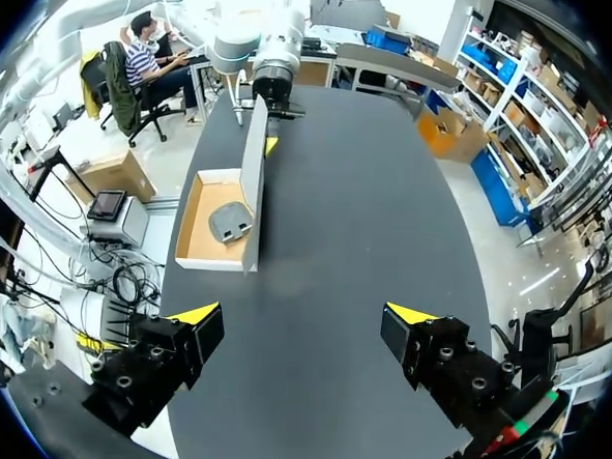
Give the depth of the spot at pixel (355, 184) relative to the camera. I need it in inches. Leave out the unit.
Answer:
18.9
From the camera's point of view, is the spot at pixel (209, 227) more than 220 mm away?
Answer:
yep
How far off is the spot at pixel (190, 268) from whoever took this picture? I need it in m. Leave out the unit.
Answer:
0.348
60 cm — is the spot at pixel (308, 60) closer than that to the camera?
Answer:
nope
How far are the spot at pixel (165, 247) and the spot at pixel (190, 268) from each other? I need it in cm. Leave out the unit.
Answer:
88.6
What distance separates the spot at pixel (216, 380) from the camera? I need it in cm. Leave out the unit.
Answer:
26.5
